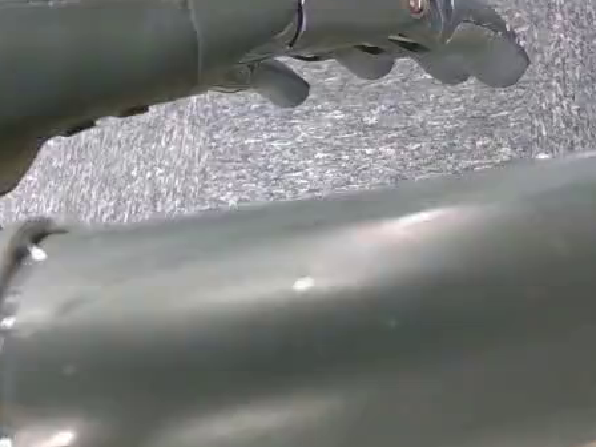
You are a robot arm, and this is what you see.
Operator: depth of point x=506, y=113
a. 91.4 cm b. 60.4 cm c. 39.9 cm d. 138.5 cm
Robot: b. 60.4 cm
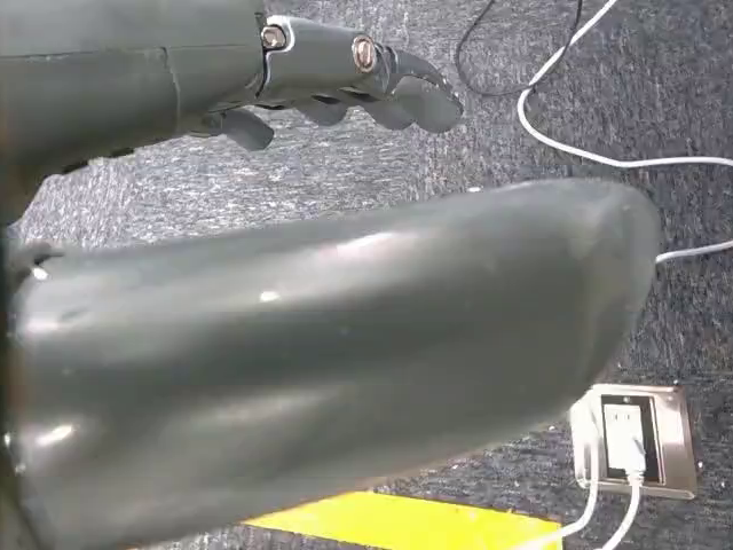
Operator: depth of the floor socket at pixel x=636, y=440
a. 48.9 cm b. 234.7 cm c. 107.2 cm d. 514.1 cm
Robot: a. 48.9 cm
